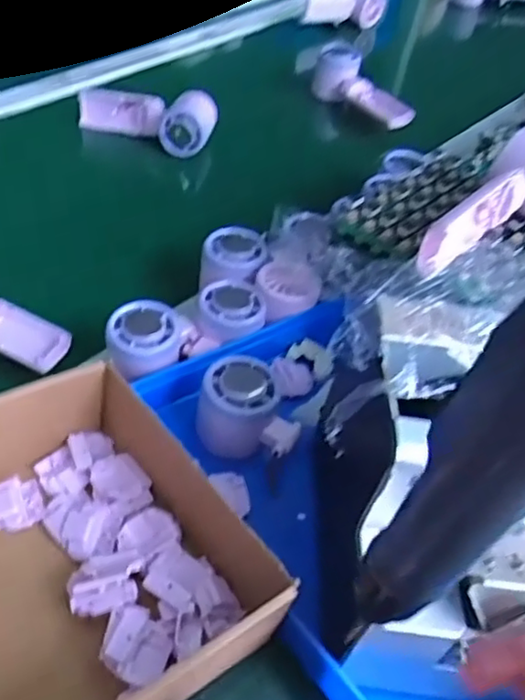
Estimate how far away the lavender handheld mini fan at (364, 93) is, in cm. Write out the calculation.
Opposite edges: (314, 68), (415, 111)
True span: about 14.7 cm
Apparent span = sqrt((415 - 314)^2 + (111 - 68)^2) = 110 px
Focal length: about 660 px
Depth = focal length * true span / apparent span = 660 * 14.7 / 110 = 88.2 cm
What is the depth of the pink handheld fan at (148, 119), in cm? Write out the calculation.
Opposite edges: (79, 122), (217, 123)
True span: about 16.8 cm
Apparent span = sqrt((217 - 79)^2 + (123 - 122)^2) = 138 px
Depth = focal length * true span / apparent span = 660 * 16.8 / 138 = 80.3 cm
